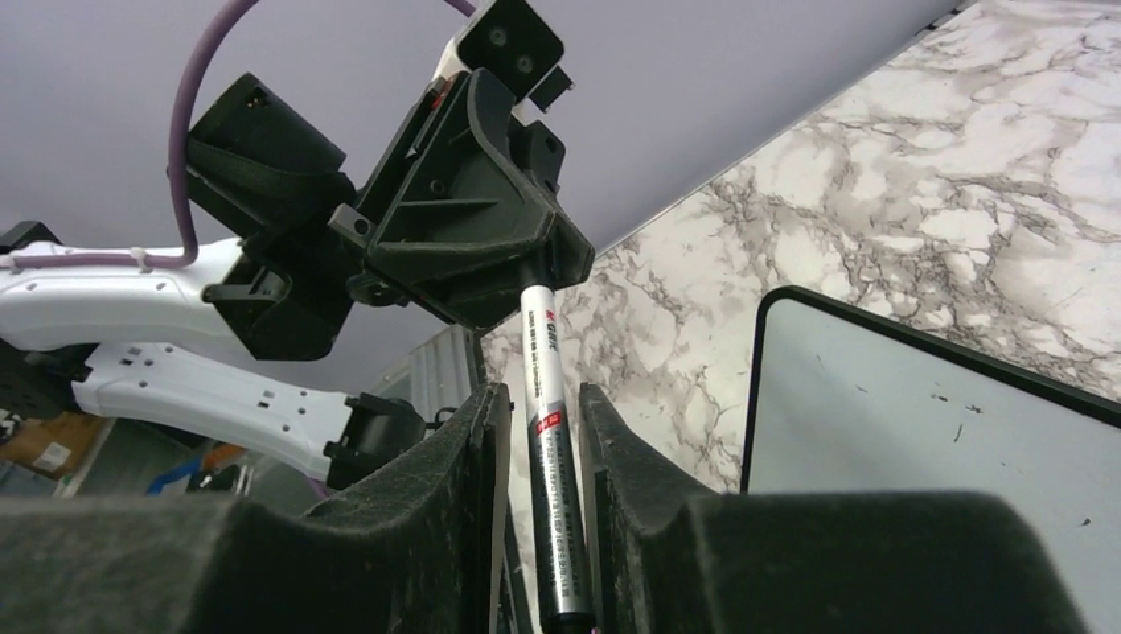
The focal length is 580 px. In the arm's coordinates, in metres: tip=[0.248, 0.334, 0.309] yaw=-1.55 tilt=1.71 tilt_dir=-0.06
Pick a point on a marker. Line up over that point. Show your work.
Marker: at (549, 451)
Where the gripper would land: (543, 393)
Error right in the picture ≈ 0.004 m
Error up in the picture ≈ -0.021 m
Picture right, in the arm's axes = (cos(yaw), sin(yaw)) = (cos(-1.55), sin(-1.55)) = (0.021, -1.000)
Picture up, in the arm's axes = (-sin(yaw), cos(yaw)) = (1.000, 0.021)
Move = error right × picture right + error up × picture up = 0.004 × (0.021, -1.000) + (-0.021) × (1.000, 0.021) = (-0.021, -0.004) m
New position = tip + move = (0.248, 0.334) + (-0.021, -0.004) = (0.227, 0.330) m
Distance to move = √((-0.021)² + (-0.004)²) = 0.021 m
Already lined up (within 0.02 m)? 0.021 ≥ 0.02, so no
